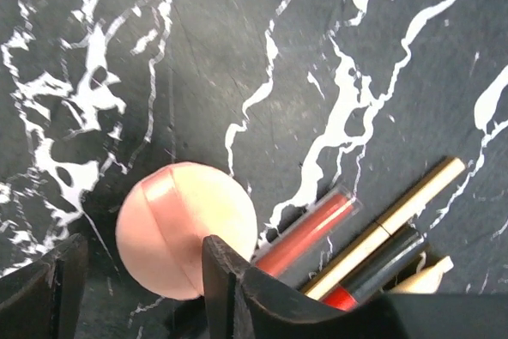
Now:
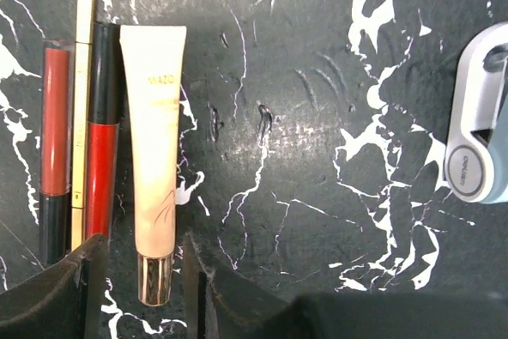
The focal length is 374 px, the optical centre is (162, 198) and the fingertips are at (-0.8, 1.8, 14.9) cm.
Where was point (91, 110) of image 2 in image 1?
[351, 281]
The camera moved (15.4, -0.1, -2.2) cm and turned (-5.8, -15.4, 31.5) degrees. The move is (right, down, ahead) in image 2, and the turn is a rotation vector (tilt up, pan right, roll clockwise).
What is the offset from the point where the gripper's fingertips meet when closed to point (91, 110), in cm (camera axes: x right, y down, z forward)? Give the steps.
In image 1: (351, 281)
Lens distortion: small
Without the rotation = (351, 281) rotated by (5.8, 15.4, -31.5) degrees = (505, 93)
Shift in x = 505 - 91 = 414 px
Pixels from centre = 505 - 162 = 343 px
Depth = (focal length * move right - pixels from centre * move ahead) / shift = (374 * 15.4 - 343 * (-2.2)) / 414 = (5759.6 - (-754.6)) / 414 = 6514.2 / 414 = 15.7 cm
Right of the camera = (x - centre x) * depth / focal length = (91 - 162) * 15.7 / 374 = -3.0 cm
Down from the camera = (y - centre y) * depth / focal length = (110 - 198) * 15.7 / 374 = -3.7 cm
Offset = (right, down, depth) - fingertips = (-3.0, -3.7, 15.7) - (-0.8, 1.8, 14.9) = (-2.2, -5.5, 0.8) cm
Between the fingers? no
